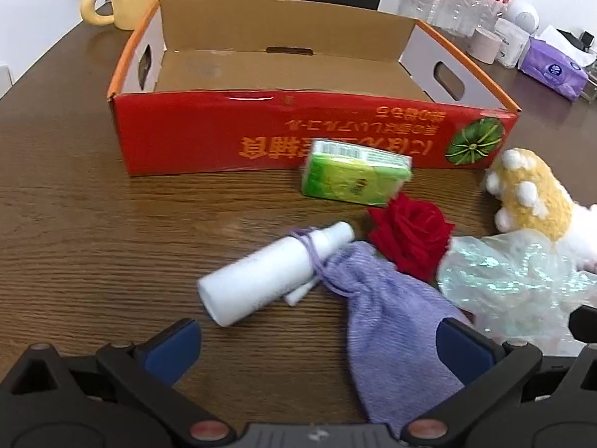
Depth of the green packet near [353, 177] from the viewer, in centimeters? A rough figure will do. 24 centimeters.
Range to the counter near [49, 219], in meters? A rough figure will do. 0.22 meters.
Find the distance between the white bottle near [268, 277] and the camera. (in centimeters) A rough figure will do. 19 centimeters.
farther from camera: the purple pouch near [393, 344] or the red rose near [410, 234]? The red rose.
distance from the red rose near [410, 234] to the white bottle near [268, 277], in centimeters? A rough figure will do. 9 centimeters.
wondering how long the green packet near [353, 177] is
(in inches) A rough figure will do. 3 inches.
